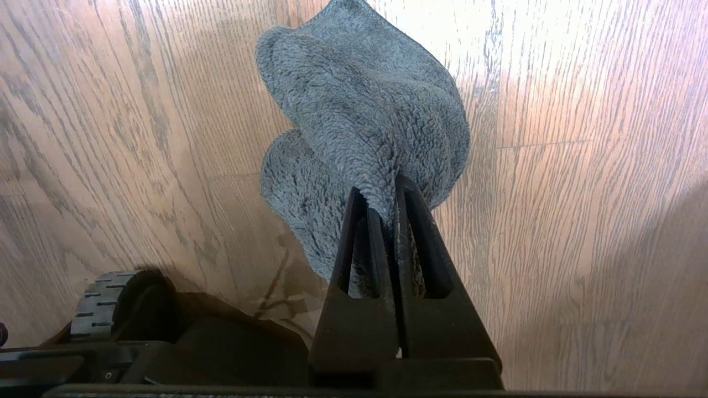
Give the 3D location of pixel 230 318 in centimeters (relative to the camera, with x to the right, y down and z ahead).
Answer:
(-20.0, 19.6, 56.8)

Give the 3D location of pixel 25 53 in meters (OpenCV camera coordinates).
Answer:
(-0.380, -0.162, 0.411)

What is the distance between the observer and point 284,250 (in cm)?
52.1

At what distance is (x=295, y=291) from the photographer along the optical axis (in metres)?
0.549

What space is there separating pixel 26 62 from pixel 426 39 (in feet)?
1.524

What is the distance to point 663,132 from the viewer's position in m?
0.452

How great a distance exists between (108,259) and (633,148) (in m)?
0.745

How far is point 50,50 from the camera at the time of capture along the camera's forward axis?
410 millimetres

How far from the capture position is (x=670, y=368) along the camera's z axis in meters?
0.614

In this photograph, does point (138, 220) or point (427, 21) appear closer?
point (427, 21)

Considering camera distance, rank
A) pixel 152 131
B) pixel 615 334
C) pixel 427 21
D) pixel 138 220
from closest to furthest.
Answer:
pixel 427 21 → pixel 152 131 → pixel 138 220 → pixel 615 334

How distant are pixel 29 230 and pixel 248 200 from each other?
1.056ft

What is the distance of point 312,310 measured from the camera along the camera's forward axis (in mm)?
562

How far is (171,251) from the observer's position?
0.520 m

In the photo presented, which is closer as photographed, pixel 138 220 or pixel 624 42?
pixel 624 42

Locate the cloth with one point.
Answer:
(359,111)

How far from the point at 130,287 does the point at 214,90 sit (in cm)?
27.6

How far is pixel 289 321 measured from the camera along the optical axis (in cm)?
57.0
